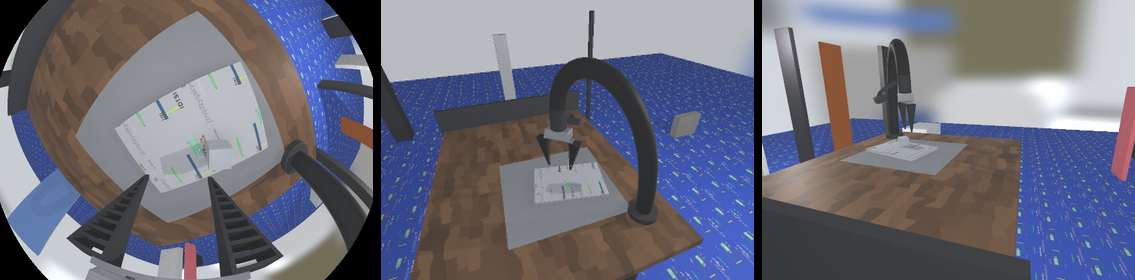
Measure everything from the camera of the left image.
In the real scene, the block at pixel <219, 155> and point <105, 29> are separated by 33 centimeters, point to point.
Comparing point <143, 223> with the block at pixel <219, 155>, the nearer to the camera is the block at pixel <219, 155>.
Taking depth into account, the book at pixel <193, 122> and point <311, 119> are 31 centimeters apart.
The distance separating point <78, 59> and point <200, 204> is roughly 46 centimeters.
